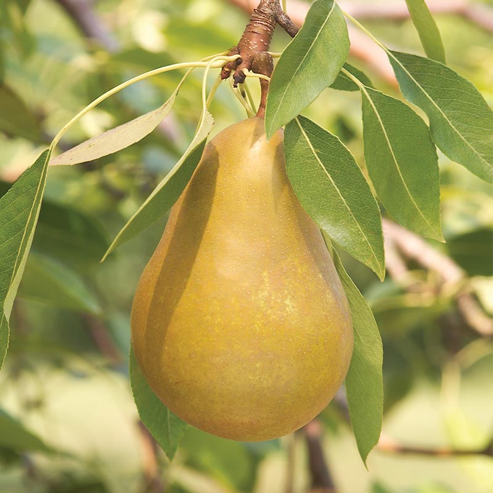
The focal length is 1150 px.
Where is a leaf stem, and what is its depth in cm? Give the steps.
Location: (144, 76)
Edge pixels: (50, 146), (236, 55)
Span in the image = sqrt((236 - 50)^2 + (146 - 55)^2) = 207 px
Real span: about 6.7 cm
Depth = focal length * real span / span in the image = 1150 * 6.7 / 207 = 37.2 cm
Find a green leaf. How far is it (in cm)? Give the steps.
Location: (364, 368)
Edge pixels: (334, 250), (364, 461)
Span in the image = sqrt((364 - 334)^2 + (461 - 250)^2) = 213 px
Real span: about 7.1 cm
Depth = focal length * real span / span in the image = 1150 * 7.1 / 213 = 38.3 cm
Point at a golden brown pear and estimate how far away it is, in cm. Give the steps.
Location: (242, 299)
Edge pixels: (235, 124), (247, 440)
Span in the image = sqrt((247 - 235)^2 + (440 - 124)^2) = 316 px
Real span: about 9.8 cm
Depth = focal length * real span / span in the image = 1150 * 9.8 / 316 = 35.7 cm
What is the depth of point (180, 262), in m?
0.362
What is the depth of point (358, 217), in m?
0.361
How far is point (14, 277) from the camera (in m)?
0.350
